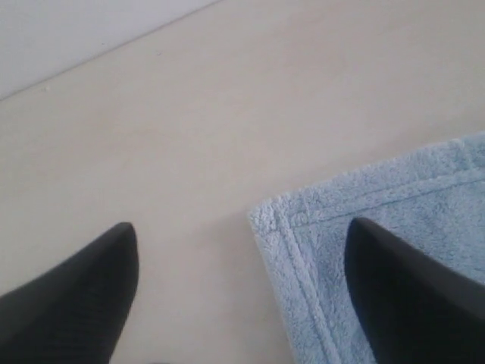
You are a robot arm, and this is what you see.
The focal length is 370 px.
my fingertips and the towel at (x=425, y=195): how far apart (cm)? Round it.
13 cm.
